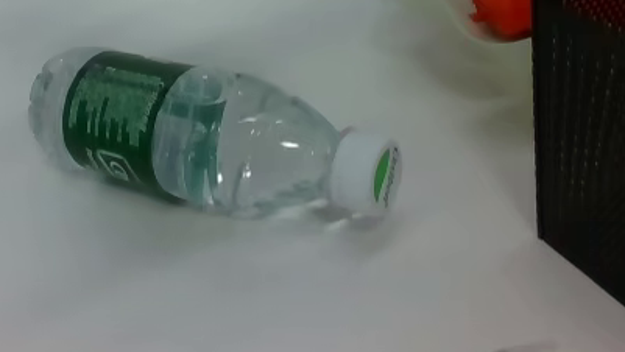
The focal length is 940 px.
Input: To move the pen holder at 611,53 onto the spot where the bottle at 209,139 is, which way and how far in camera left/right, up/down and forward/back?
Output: Left 12.3 cm; down 3.7 cm; forward 10.3 cm.
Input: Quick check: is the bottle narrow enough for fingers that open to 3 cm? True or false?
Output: False.
